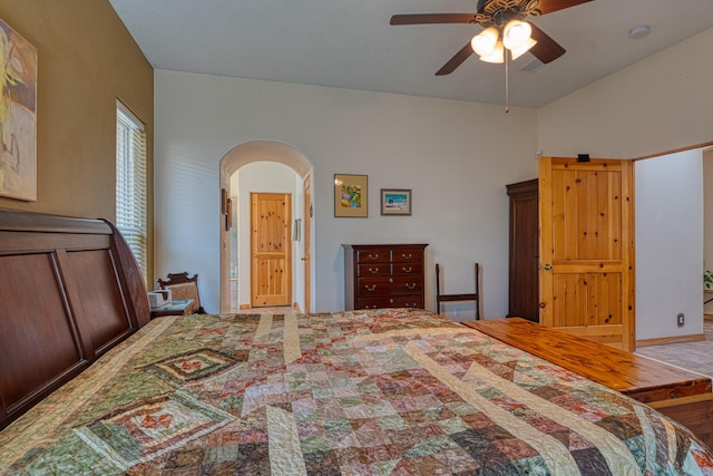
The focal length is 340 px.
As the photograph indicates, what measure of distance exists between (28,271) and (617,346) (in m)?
4.62

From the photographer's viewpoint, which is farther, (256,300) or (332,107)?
(256,300)

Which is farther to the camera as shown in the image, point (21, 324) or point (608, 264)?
point (608, 264)

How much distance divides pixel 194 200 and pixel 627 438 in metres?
3.51

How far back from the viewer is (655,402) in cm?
125

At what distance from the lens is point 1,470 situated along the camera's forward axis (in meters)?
0.67

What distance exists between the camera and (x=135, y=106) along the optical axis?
111 inches

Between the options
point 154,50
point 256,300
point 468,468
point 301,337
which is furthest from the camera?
point 256,300

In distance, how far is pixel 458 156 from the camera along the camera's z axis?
4078 millimetres

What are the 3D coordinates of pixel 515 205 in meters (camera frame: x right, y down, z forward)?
(1.91, -0.39, 4.06)

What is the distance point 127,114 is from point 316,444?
118 inches

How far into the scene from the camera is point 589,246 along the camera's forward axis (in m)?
3.43

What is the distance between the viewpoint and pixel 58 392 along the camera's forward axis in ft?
3.48

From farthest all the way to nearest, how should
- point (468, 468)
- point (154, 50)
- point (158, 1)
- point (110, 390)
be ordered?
point (154, 50), point (158, 1), point (110, 390), point (468, 468)

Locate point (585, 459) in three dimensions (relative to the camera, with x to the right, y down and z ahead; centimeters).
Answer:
(50, 48, 73)

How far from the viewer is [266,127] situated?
11.5 ft

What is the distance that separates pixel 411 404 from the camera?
95 centimetres

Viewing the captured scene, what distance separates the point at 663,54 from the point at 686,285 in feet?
8.75

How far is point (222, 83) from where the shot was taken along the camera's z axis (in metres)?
3.42

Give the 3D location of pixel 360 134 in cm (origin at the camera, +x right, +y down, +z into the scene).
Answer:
(4, -116, 377)

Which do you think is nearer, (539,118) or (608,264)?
(608,264)

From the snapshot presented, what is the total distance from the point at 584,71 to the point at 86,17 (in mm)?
4154

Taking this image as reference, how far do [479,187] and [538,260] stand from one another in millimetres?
1129
